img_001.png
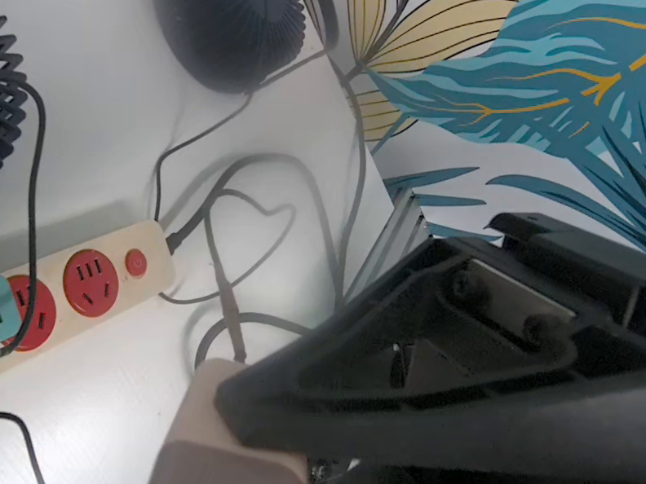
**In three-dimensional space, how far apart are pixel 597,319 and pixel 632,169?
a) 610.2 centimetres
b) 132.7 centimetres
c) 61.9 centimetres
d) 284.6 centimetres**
c

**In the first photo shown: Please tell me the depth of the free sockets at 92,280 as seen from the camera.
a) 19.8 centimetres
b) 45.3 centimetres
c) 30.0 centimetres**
c

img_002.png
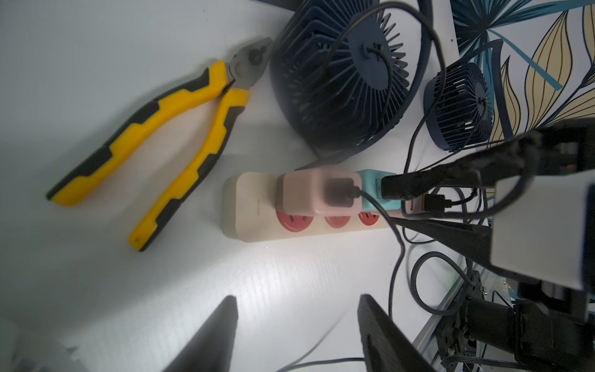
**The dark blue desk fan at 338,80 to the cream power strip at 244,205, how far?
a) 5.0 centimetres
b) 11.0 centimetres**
b

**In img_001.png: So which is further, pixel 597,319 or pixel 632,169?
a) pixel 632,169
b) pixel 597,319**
a

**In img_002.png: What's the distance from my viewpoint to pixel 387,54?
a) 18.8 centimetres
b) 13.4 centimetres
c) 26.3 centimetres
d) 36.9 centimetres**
a

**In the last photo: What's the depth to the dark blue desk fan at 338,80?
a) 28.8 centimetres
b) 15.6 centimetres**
b

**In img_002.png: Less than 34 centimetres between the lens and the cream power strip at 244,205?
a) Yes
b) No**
a

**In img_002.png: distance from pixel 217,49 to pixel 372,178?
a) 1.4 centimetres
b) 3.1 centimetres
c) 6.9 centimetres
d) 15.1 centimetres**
d

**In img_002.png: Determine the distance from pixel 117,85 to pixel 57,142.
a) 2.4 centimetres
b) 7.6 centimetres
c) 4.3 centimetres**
c

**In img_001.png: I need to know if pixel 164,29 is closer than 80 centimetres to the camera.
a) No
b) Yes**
b

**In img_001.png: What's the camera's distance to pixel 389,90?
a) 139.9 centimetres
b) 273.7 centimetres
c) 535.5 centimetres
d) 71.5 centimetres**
d

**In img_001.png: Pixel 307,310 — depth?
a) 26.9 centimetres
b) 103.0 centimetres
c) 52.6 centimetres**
c

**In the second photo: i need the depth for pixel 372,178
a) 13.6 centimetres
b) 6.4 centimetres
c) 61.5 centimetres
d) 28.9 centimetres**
a

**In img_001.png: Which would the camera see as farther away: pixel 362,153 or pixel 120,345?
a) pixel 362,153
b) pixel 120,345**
a

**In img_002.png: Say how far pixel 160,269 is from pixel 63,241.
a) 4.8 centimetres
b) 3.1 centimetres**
a

